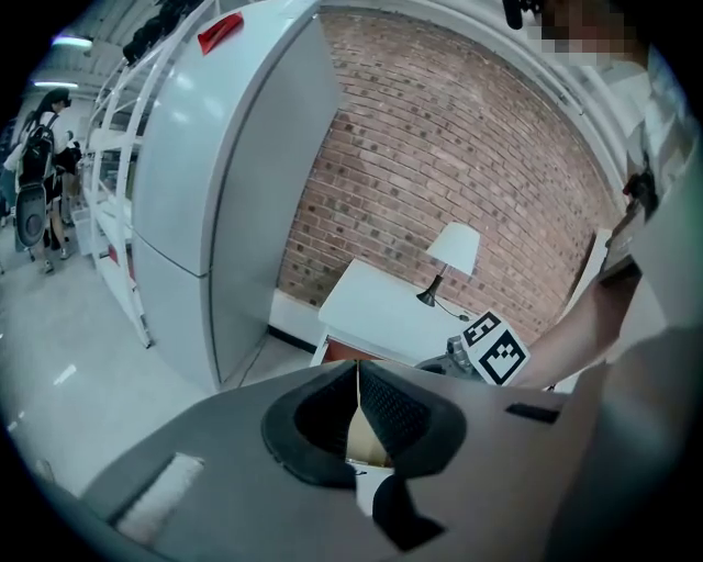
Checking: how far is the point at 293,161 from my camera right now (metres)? I'd say 0.56 metres.
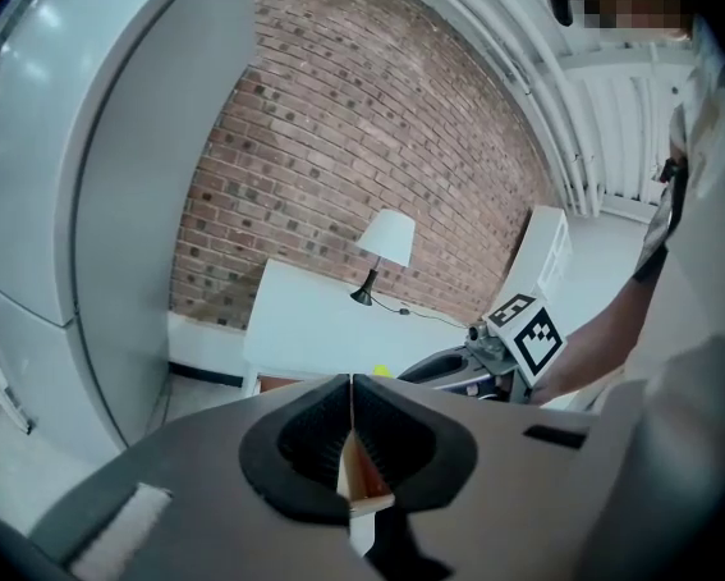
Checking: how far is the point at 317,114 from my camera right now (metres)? I'd say 0.60 metres.
